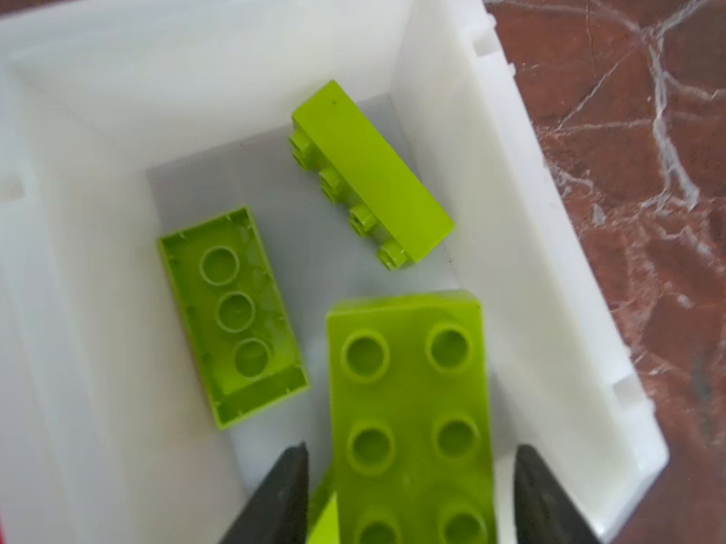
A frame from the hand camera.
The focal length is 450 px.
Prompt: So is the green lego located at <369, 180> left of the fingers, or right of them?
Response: Left

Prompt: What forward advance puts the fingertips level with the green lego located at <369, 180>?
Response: 7.9 cm

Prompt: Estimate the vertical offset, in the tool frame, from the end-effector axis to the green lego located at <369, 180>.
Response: 3.0 cm up

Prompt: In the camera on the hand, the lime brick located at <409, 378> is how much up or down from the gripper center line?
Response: 2.8 cm up

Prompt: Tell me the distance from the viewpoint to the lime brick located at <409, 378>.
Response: 8.0 cm

